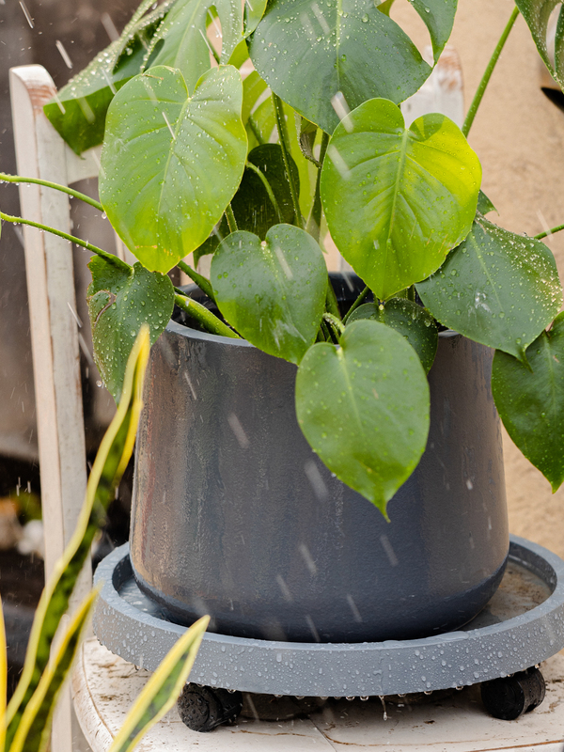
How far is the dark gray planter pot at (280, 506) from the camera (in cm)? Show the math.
Edge pixels: (132, 489), (505, 489)
Real size ≈ 28.4 cm
Apparent size = 505 − 132 = 373 px
Focal length ≈ 2620 px
Distance from the camera = focal length × real size / apparent size = 2620 × 28.4 / 373 = 199.5 cm
